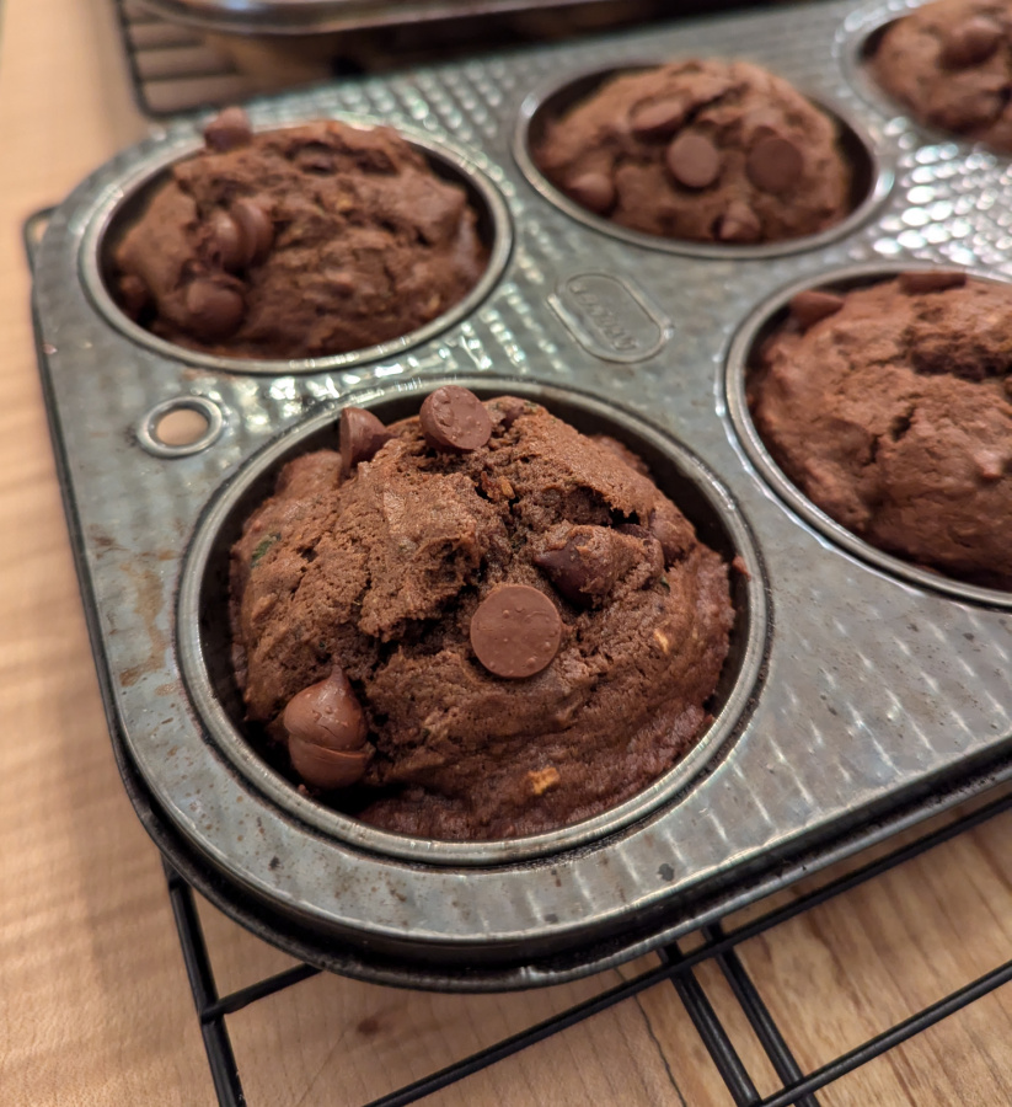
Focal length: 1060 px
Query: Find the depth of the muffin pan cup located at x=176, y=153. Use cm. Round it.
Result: 18cm.
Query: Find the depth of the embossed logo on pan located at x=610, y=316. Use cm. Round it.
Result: 16cm.
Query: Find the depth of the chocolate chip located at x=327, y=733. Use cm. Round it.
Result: 12cm.
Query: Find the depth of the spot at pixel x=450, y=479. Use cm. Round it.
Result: 13cm.
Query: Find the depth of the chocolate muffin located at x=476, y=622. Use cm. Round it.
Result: 12cm.
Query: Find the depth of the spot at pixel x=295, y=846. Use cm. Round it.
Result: 11cm.
